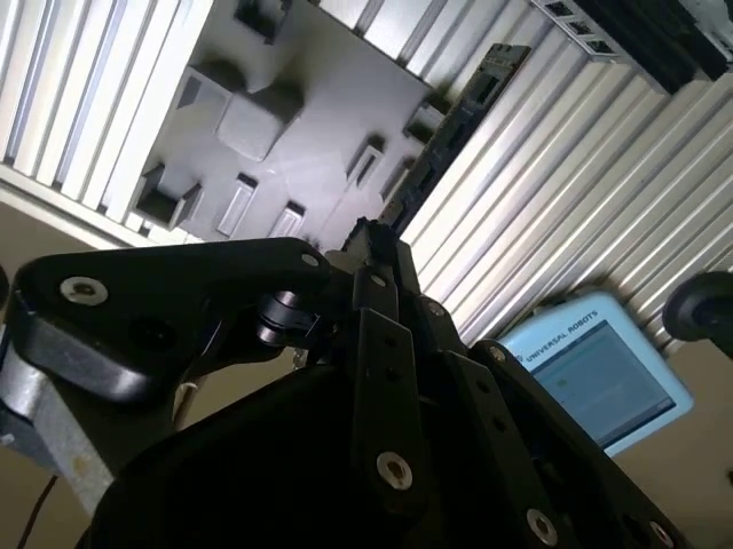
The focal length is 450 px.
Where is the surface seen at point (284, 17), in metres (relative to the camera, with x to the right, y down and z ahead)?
(-0.058, -0.185, 0.325)

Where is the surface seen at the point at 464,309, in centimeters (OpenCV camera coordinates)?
(10.0, 3.6, 45.8)

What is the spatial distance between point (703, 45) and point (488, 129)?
0.176 m

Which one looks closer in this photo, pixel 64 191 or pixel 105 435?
pixel 105 435

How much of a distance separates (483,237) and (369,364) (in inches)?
14.18

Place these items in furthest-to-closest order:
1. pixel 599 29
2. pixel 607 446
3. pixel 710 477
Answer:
pixel 710 477
pixel 607 446
pixel 599 29

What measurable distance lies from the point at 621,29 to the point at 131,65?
33.7 cm

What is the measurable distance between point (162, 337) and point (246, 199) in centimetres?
33.4

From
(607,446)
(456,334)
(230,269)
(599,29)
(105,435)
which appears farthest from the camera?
(607,446)

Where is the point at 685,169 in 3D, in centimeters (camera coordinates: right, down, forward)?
(28.2, -9.1, 39.4)

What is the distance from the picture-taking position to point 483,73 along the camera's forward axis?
0.160m

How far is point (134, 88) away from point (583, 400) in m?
0.513

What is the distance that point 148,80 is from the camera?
35.6cm

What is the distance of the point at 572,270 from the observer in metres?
0.438

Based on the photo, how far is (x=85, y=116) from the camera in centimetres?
36.7

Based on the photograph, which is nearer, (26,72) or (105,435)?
(105,435)

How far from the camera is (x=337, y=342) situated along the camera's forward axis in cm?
9.7

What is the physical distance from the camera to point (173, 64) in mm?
350

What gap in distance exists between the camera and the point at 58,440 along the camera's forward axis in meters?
0.066

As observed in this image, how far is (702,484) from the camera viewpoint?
174.8 cm

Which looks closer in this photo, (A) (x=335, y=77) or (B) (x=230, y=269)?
(B) (x=230, y=269)

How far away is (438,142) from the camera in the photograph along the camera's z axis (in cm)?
16.3

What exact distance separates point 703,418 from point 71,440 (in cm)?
202.2
